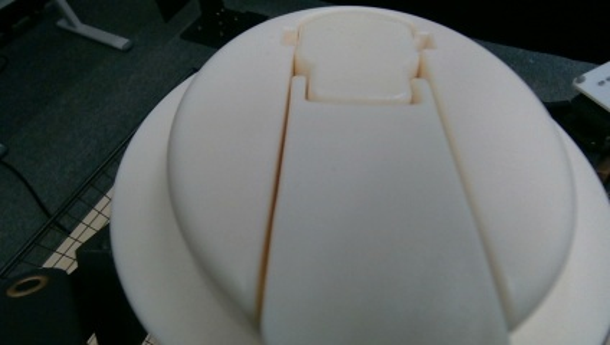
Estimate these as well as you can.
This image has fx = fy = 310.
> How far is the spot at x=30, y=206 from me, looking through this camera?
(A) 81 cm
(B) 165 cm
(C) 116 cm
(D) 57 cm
C
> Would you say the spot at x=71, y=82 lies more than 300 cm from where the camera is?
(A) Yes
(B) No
B
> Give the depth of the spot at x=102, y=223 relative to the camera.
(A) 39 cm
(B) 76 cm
A
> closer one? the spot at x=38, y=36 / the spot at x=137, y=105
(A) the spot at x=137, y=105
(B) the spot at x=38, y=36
A
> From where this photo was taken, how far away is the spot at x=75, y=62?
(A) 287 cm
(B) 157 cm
B
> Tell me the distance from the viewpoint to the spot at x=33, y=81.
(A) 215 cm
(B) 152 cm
B
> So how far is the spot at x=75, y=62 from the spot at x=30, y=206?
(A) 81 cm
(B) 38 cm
A
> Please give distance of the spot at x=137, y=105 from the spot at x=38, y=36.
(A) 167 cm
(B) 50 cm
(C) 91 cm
C
